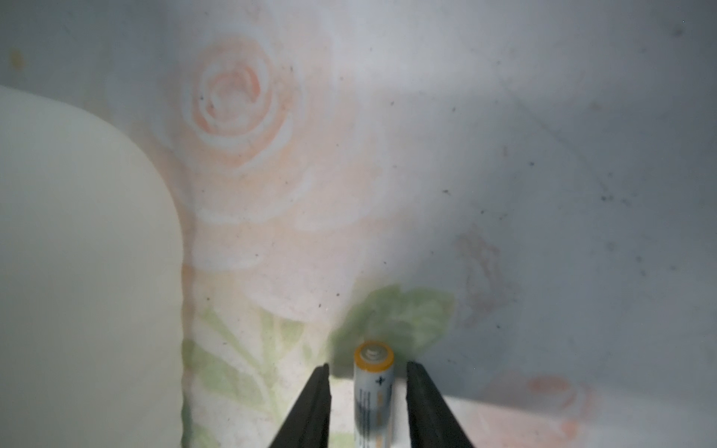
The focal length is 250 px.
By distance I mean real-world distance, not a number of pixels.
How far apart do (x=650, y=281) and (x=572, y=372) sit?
0.036 metres

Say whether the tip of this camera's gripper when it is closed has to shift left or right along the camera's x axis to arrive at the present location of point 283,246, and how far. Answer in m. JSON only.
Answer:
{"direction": "left", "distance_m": 0.029}

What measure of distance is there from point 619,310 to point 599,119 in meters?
0.056

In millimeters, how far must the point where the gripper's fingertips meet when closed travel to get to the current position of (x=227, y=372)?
62

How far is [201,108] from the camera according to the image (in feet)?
0.290

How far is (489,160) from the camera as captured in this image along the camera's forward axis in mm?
78

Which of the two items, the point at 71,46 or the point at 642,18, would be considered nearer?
the point at 642,18

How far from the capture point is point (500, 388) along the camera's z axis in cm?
9.2

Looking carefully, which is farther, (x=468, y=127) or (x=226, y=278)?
(x=226, y=278)

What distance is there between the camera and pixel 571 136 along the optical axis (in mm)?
73

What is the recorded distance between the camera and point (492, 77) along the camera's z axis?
0.073 meters

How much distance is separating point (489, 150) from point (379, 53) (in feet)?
0.142

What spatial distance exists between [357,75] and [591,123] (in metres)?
0.069

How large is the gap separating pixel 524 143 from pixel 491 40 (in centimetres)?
2.9

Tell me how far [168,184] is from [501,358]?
0.137m

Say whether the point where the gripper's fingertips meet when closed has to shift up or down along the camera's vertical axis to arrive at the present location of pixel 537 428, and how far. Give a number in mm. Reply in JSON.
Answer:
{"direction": "down", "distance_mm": 18}

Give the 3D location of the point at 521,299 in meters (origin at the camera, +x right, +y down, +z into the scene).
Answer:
(0.054, 0.022, 0.084)

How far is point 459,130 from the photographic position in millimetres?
77

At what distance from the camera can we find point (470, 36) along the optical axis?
7.2 cm

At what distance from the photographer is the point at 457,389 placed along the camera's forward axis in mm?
94

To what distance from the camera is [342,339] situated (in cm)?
9.8

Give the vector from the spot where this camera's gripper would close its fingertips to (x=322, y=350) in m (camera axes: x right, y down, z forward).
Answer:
(-0.016, -0.006, 0.005)

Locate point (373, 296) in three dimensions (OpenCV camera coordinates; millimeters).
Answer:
(5, 23, 93)

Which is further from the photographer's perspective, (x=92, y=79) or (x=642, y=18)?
(x=92, y=79)

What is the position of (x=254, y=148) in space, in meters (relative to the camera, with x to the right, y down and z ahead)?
(-0.037, -0.027, 0.088)
